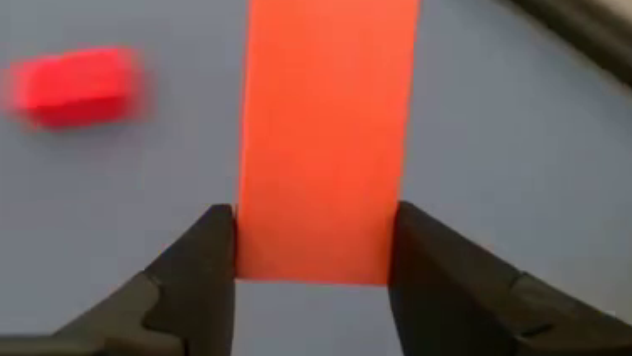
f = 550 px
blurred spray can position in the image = Blurred spray can not found
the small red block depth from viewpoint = 265mm
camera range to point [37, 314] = 259mm
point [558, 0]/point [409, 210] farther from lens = Point [558, 0]
